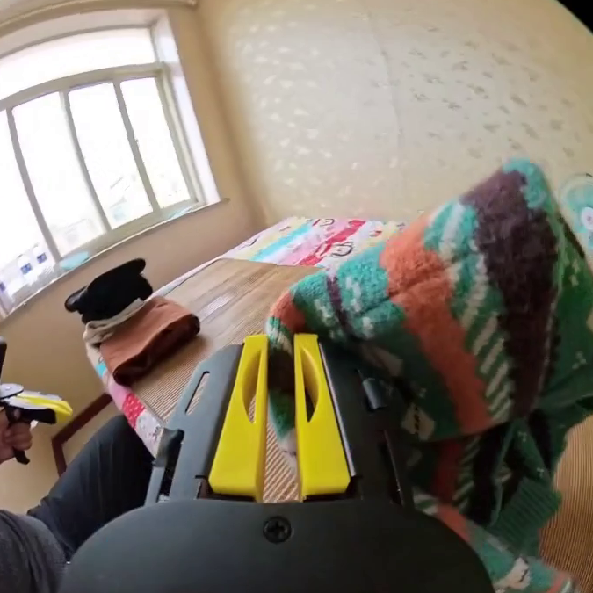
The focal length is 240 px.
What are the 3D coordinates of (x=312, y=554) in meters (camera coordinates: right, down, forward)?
(0.005, 0.051, 0.032)

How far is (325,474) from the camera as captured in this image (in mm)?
55

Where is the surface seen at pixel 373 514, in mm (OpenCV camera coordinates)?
(19, 48, 40)

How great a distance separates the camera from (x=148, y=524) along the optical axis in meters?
0.032

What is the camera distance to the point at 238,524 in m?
0.036

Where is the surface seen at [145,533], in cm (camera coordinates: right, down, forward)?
(-3.3, 5.0, 3.0)

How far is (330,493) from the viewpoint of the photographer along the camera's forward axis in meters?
0.051

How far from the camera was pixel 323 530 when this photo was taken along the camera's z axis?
3.7cm

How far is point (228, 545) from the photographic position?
3.2 cm

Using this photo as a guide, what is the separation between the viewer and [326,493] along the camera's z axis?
5.1 cm

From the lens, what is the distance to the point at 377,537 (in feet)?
0.115

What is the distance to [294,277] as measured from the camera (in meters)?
1.174

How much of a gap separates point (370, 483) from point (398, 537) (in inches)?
0.70
